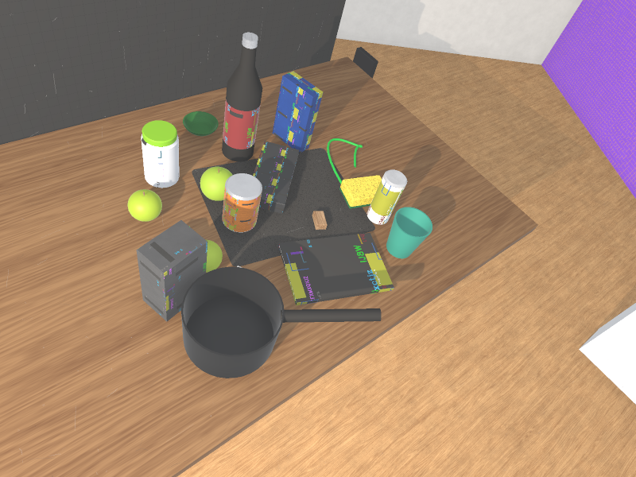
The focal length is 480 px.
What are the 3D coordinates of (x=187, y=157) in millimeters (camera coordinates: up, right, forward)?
(189, -306, 1126)

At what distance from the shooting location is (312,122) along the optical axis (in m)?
1.16

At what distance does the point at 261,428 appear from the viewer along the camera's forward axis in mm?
1604

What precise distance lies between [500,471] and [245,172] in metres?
1.38

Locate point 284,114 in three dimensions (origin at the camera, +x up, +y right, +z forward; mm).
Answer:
(302, -83, 1177)

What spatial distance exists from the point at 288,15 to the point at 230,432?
1128 millimetres

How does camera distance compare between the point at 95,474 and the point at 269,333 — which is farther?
the point at 269,333

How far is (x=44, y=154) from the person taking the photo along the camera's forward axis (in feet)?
3.42

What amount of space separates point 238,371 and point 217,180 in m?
0.41

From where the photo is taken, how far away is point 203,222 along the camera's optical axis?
40.23 inches

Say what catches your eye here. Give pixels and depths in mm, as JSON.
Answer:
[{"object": "pot", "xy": [243, 320], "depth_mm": 897}, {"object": "bottle", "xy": [242, 104], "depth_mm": 1024}, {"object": "sponge", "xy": [359, 190], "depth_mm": 1135}]

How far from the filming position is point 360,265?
1.03m

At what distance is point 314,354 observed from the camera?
89.0cm

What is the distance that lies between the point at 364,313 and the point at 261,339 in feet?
0.65

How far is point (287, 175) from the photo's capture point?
1.12 metres

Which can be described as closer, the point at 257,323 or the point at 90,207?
the point at 257,323

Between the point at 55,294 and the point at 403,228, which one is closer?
the point at 55,294

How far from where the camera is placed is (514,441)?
176.7 cm
